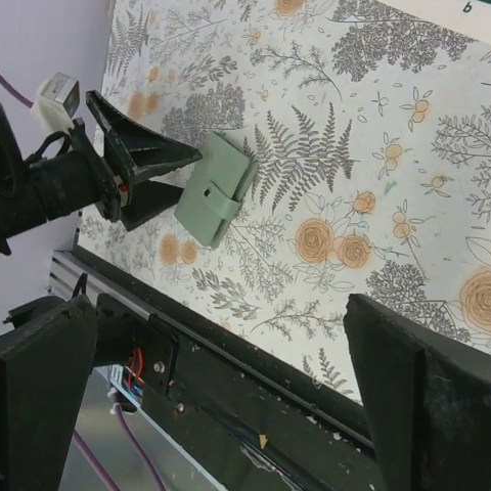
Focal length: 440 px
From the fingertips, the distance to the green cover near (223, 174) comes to 33cm.
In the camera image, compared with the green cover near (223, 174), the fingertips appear lower.
